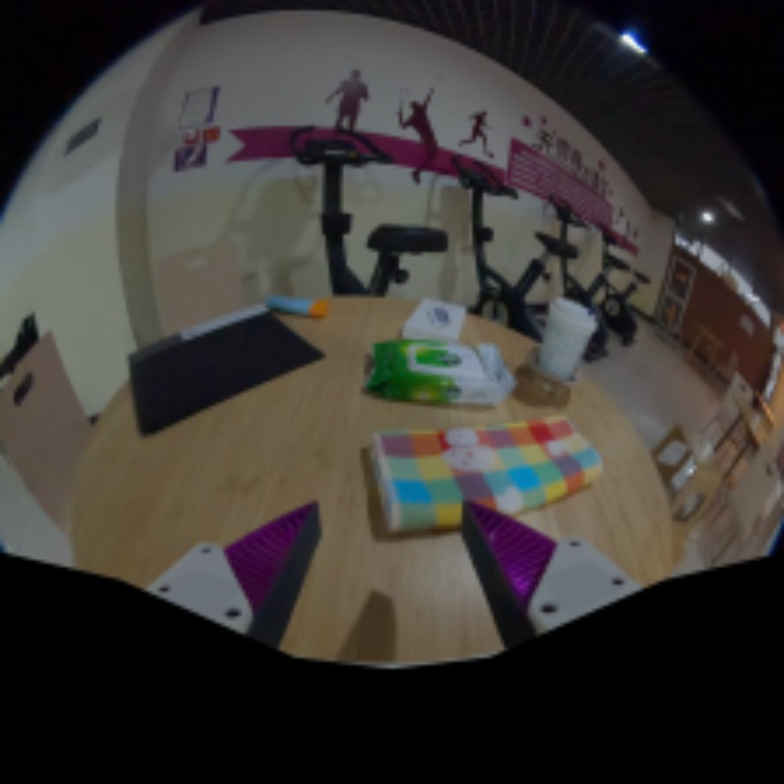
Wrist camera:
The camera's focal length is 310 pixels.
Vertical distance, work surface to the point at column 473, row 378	0.040 m
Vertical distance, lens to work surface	0.265 m
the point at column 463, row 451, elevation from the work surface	0.021 m
